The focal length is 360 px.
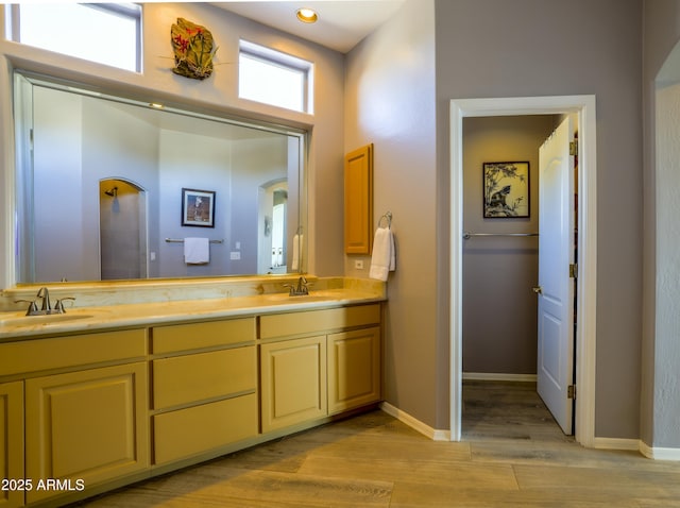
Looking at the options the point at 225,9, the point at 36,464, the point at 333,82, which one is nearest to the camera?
the point at 36,464

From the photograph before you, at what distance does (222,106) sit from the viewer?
2506 mm

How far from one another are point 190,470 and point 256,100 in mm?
2448

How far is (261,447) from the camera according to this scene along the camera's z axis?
2152 millimetres

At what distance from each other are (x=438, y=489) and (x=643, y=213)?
1.91 m

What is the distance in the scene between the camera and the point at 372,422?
249cm

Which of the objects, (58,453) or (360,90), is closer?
(58,453)

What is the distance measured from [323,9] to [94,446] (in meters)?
2.92

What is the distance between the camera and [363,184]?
2803mm

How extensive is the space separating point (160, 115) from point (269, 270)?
4.24 feet

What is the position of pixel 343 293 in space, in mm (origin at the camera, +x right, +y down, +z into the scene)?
(29, 307, 2736)

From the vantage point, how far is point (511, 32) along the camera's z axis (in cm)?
215

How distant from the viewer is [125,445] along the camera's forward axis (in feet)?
5.64

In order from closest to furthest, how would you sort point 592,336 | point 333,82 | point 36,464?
point 36,464 < point 592,336 < point 333,82

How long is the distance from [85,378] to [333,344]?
136cm

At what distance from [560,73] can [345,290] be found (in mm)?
2042

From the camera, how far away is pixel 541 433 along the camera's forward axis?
2.32 m

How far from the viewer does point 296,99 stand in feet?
9.50

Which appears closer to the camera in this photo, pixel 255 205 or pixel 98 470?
pixel 98 470

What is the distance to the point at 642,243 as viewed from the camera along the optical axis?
6.77 ft

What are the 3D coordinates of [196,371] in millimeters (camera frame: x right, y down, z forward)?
(-769, 627, 1897)

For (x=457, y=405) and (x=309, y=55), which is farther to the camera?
(x=309, y=55)

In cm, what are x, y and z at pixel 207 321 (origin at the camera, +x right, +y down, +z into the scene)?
(-72, 37, 193)
